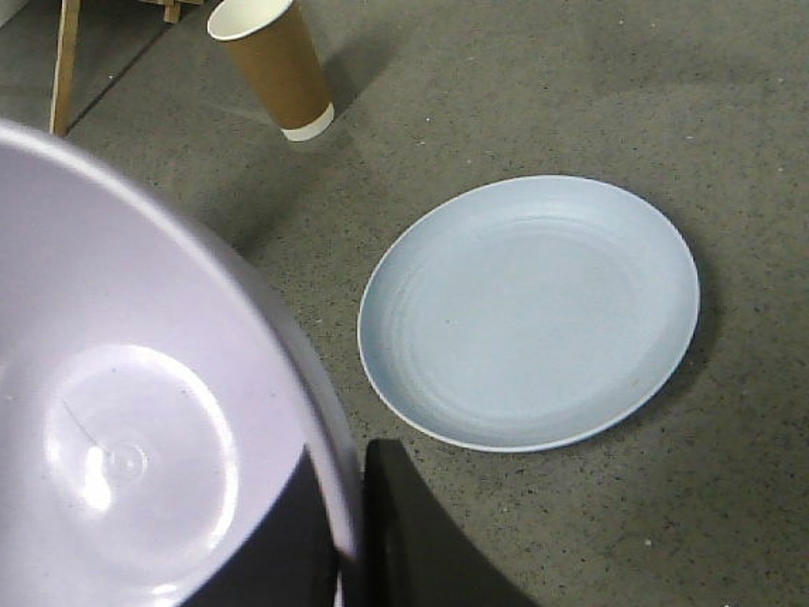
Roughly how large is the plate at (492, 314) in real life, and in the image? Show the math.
Real size ≈ 21.8 cm
Edges: (360, 314), (696, 314)
Size in pixels = 696 − 360 = 336 px
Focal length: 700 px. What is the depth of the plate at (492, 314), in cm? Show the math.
Depth = focal length × real size / size in pixels = 700 × 21.8 / 336 = 45.4 cm
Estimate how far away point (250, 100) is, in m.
0.78
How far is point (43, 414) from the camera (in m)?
0.16
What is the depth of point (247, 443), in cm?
14.8
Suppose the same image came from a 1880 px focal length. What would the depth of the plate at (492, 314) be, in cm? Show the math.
Depth = focal length × real size / size in pixels = 1880 × 21.8 / 336 = 122.0 cm
